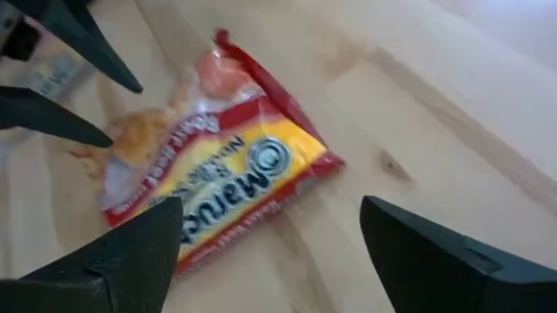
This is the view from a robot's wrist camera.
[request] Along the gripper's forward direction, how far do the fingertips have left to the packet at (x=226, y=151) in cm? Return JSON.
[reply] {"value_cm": 7}
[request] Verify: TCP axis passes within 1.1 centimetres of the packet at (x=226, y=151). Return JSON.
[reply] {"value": false}
